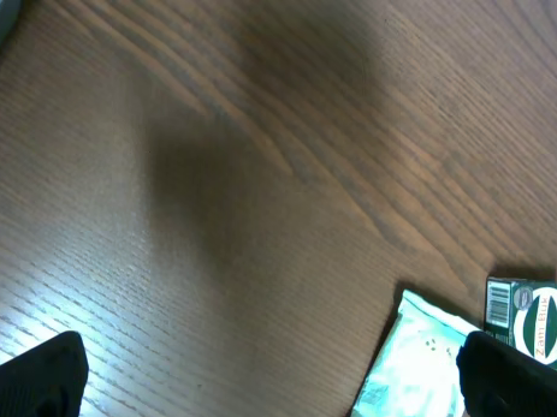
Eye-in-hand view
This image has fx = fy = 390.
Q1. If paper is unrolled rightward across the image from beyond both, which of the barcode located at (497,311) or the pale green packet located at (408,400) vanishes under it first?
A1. the pale green packet

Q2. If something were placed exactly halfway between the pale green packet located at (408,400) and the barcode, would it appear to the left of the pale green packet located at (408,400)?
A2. no

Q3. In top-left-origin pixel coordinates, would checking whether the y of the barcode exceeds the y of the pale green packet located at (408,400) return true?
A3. no

